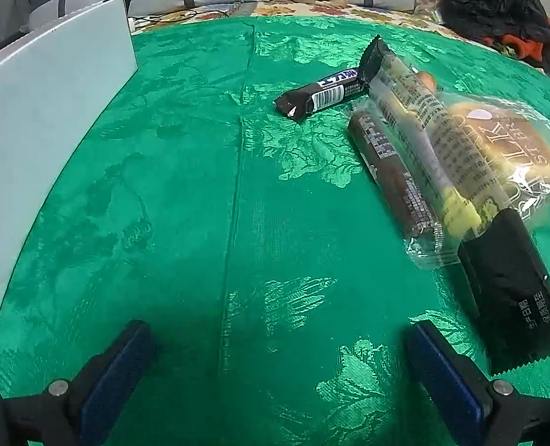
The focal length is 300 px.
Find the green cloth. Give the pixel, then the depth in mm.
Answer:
(187, 205), 154 mm

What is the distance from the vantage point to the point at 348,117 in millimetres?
210

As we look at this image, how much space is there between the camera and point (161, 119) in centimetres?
21.3

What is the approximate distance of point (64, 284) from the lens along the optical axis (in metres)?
0.122

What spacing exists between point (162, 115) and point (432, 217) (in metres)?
0.204

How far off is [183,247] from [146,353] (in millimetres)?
54

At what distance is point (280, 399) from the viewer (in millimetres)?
94

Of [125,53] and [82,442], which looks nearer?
[82,442]

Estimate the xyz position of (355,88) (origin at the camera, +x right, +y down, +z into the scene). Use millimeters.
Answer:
(65, -110, 220)

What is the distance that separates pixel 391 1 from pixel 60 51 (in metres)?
1.291

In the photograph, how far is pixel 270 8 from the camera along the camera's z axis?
2.691 ft

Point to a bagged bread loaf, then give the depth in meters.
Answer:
(512,151), 0.114 meters

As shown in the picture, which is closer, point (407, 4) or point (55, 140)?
point (55, 140)

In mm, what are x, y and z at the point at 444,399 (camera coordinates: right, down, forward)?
(53, 54, 70)

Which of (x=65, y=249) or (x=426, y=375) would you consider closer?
(x=426, y=375)

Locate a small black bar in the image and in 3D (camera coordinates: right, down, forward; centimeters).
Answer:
[321,94], at (3.4, -9.4, 20.3)

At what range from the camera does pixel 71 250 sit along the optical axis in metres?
0.135

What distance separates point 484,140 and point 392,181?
5.7 centimetres

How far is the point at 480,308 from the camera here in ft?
0.342

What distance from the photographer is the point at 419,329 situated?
0.315 feet
